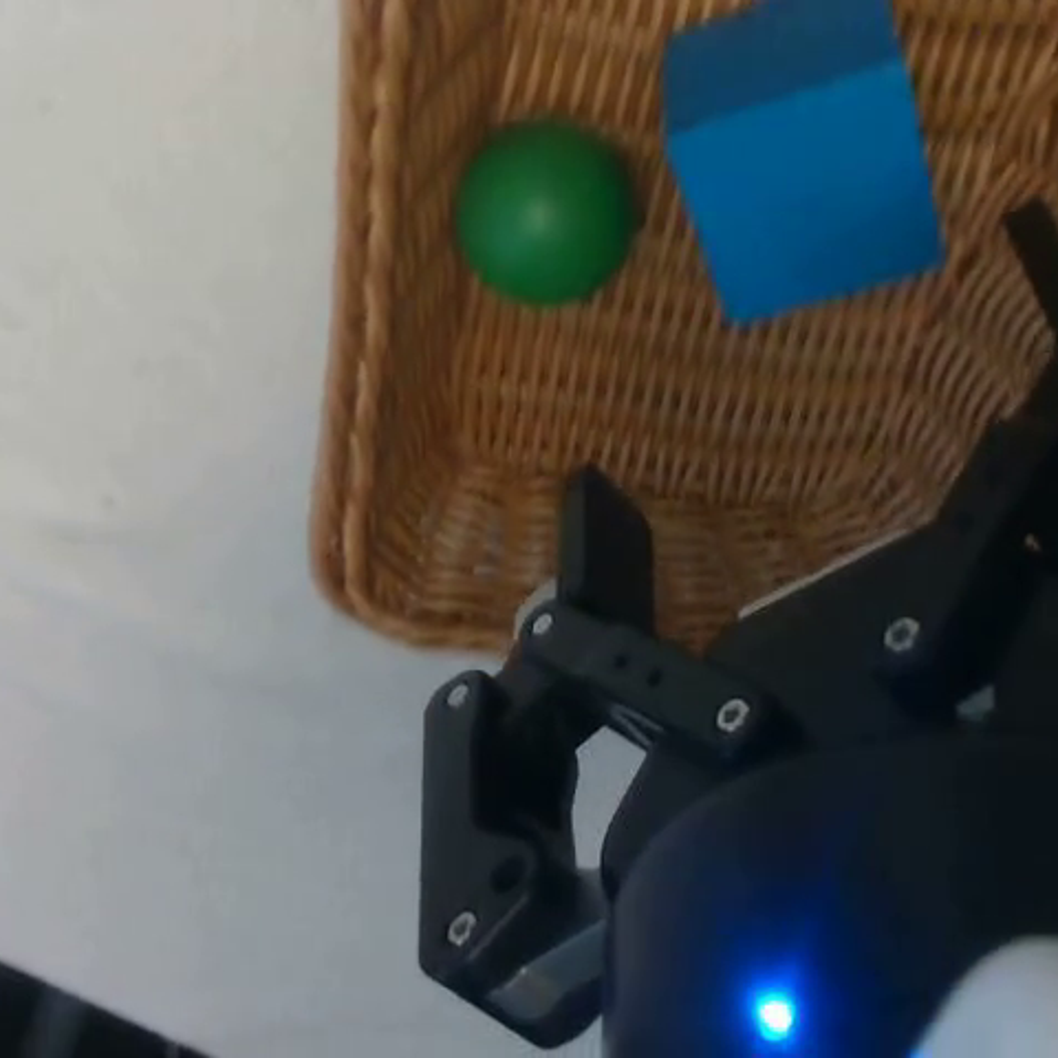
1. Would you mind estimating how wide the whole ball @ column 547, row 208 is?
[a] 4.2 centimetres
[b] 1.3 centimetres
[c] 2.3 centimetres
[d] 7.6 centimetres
[a] 4.2 centimetres
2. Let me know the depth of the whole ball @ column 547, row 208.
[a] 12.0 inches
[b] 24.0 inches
[a] 12.0 inches
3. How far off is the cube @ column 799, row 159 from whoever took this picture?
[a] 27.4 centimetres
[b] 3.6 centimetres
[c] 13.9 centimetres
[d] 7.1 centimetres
[a] 27.4 centimetres
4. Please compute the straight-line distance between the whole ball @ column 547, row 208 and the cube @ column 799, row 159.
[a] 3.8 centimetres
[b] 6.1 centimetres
[b] 6.1 centimetres
